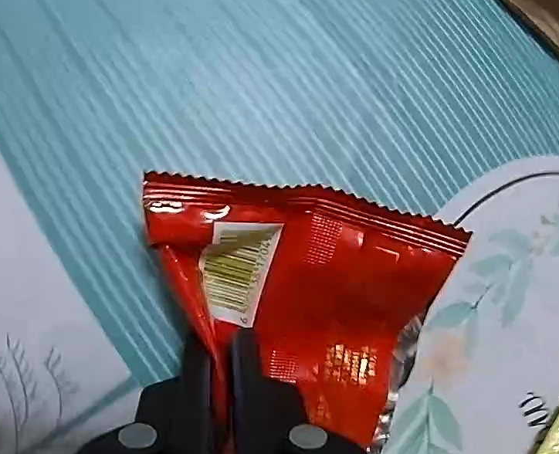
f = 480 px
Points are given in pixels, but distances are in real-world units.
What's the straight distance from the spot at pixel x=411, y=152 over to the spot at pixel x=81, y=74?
Approximately 0.103 meters
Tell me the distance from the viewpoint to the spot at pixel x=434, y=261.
Approximately 0.115 meters
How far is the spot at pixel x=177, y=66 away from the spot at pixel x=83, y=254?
Approximately 0.061 meters
